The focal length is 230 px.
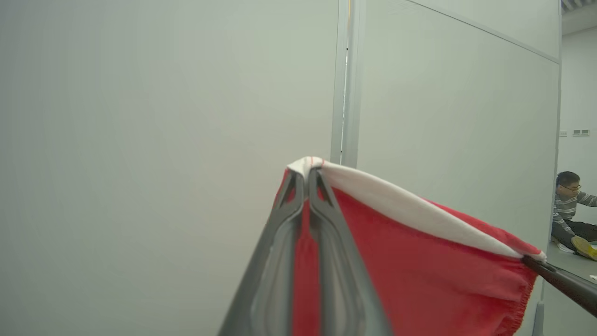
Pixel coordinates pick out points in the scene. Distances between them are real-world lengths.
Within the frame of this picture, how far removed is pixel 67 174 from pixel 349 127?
529mm

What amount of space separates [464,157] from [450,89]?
0.636 ft

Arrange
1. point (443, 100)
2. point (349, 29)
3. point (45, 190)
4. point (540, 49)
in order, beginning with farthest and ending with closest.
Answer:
point (540, 49), point (443, 100), point (349, 29), point (45, 190)

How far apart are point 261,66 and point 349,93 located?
20.5 cm

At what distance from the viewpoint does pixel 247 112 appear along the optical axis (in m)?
0.454

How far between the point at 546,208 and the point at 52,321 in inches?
55.93

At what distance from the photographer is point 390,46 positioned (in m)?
0.530

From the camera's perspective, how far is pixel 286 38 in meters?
0.470

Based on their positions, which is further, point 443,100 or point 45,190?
point 443,100

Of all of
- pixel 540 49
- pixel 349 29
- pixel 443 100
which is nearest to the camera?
pixel 349 29

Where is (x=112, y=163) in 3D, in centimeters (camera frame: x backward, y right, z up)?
(-37.6, -31.2, -0.4)

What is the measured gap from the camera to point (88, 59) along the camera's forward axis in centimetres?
35.3

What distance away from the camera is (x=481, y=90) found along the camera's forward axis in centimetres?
62.6

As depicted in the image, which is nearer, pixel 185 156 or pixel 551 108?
pixel 185 156

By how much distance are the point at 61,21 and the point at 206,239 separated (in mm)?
432

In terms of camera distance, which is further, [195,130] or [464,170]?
[464,170]

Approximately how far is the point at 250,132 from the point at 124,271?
1.103 feet

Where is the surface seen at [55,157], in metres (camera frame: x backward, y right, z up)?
(-0.346, -0.385, 0.006)

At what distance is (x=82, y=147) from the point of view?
0.359 m

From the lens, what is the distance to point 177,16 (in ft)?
1.299

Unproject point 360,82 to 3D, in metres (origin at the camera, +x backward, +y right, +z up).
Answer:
(-0.522, 0.146, 0.181)

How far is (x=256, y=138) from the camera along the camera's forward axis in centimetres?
46.5

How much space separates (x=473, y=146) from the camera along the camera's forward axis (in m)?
0.630
